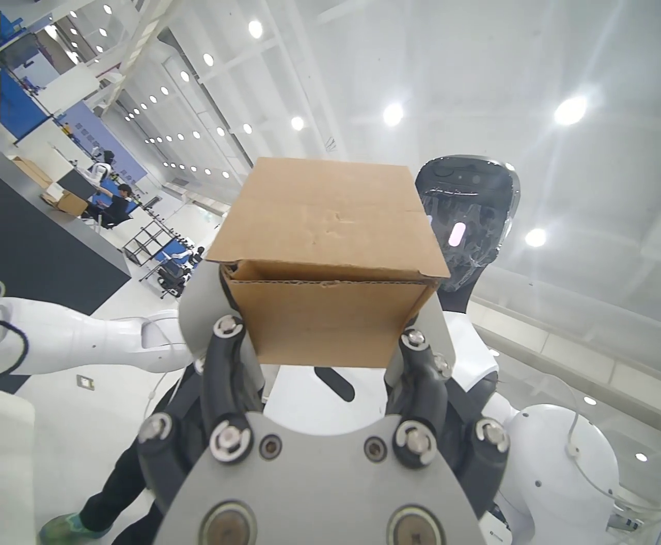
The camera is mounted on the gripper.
Which is more close to camera, point <490, 197> or the carton @ <325, 258>? carton @ <325, 258>
Which is closer to the camera if you compare point <506, 177> and point <139, 189>? point <506, 177>
Which has the larger distance to the camera, point <102, 466> or point <151, 367>? point <102, 466>
How far away does point <516, 175> sit from the point where this was shot (meters)? A rough figure will do. 0.34
Is point <161, 141> nearer than 3.5 metres to the camera or not? Write 1 for yes and 0 for no. 0
